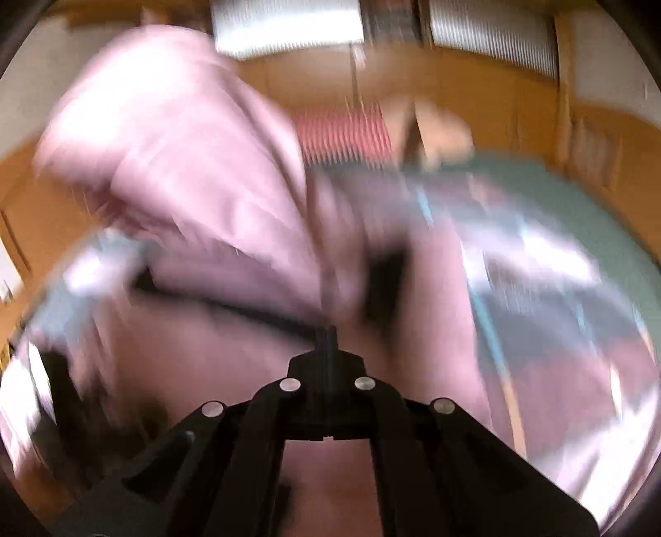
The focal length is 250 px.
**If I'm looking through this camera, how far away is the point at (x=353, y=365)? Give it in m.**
0.092

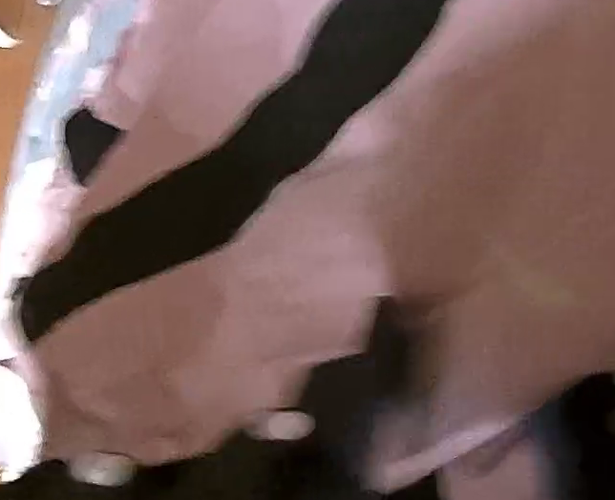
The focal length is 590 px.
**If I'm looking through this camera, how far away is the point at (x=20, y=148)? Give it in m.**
0.922

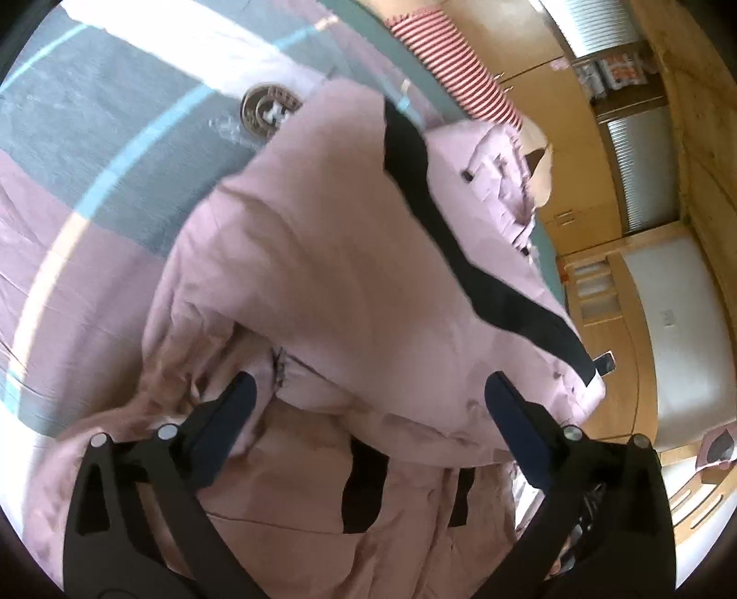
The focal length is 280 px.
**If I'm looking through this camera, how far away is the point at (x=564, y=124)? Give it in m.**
0.813

